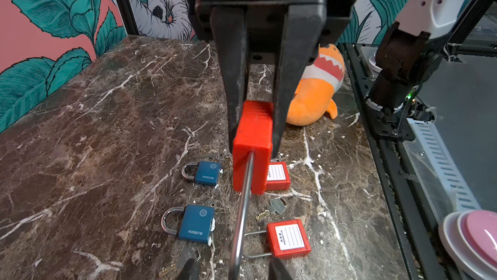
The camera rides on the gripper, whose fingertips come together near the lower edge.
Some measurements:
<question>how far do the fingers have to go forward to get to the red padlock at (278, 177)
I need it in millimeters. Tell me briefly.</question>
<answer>Roughly 197 mm.</answer>
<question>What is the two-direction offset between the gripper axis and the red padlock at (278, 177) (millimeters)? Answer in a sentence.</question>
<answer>Move the gripper 75 mm right and 81 mm down.</answer>
